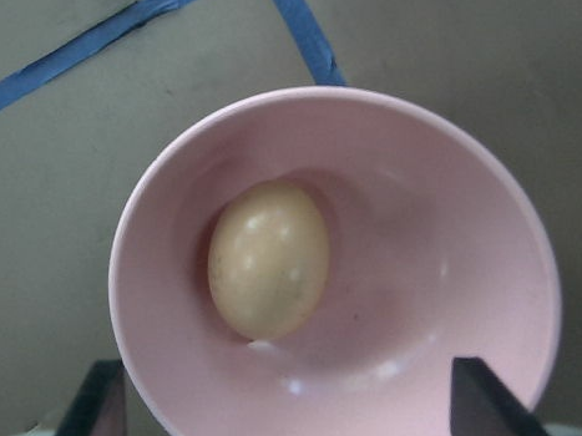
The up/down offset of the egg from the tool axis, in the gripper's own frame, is 2.7 cm up.
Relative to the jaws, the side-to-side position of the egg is 0.3 cm to the left.
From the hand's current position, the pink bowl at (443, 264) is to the right.
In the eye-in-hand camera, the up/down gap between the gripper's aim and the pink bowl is 2.0 cm up.
